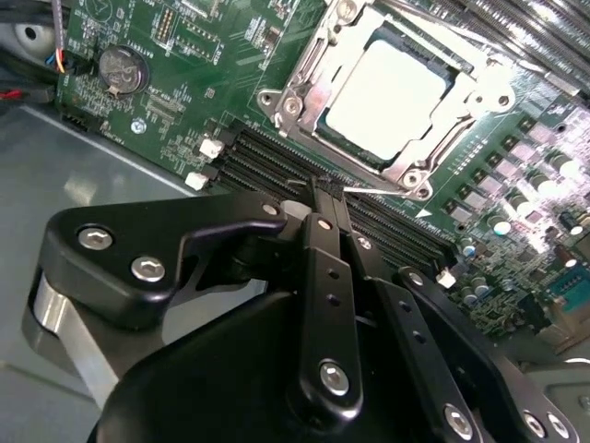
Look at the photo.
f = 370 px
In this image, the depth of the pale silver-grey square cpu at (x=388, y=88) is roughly 160 mm.
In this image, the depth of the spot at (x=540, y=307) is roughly 211 mm.
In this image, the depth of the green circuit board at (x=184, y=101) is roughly 181 mm.
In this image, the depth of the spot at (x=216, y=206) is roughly 104 mm.
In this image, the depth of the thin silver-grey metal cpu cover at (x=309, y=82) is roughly 166 mm.
